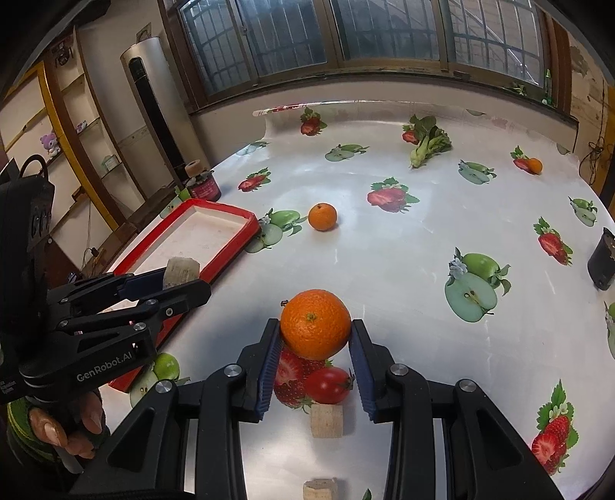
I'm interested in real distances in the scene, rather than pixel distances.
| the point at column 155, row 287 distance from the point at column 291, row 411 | 14.9 cm |
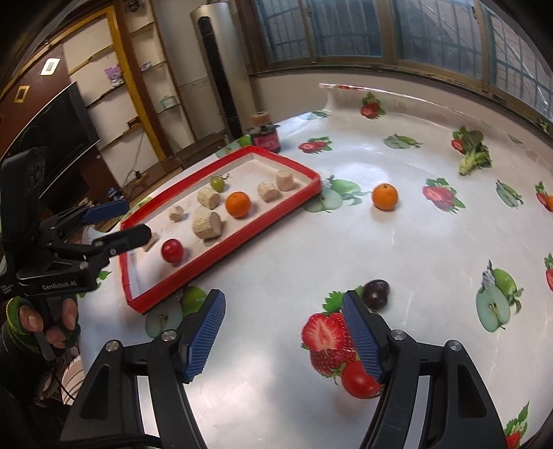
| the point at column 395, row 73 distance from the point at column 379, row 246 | 131.0 cm |
